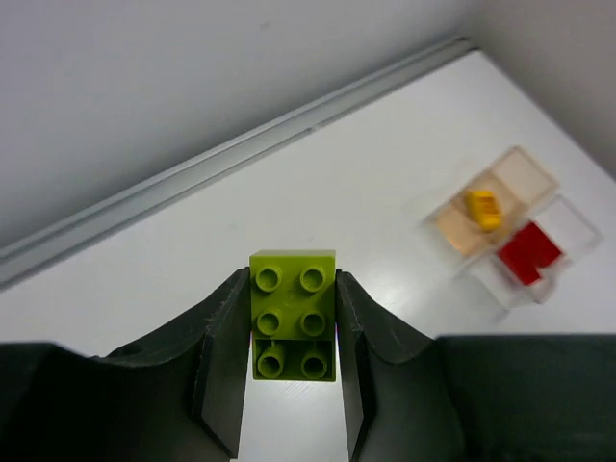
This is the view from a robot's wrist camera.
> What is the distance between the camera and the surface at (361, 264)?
Roughly 19.4in from the viewpoint.
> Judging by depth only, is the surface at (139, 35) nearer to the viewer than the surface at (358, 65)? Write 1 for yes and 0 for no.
1
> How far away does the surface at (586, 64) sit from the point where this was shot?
Somewhere near 24.7in.
